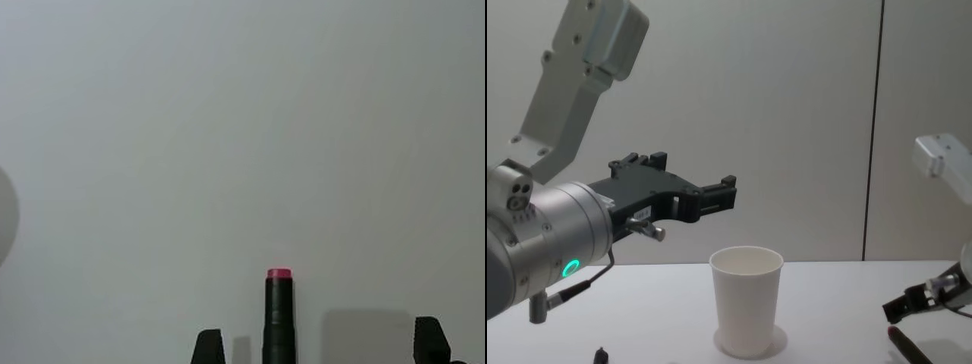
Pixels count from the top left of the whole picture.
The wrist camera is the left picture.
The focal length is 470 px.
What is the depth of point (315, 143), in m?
0.28
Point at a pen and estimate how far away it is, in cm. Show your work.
Position in the image: (277, 349)
Edges: (262, 355), (296, 355)
Span in pixels = 296 - 262 = 34 px
Physical span ~ 1.6 cm
Distance = focal length * physical span / span in pixels = 470 * 1.6 / 34 = 22.1 cm
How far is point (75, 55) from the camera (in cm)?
28.6
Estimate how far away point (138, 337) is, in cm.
23.1
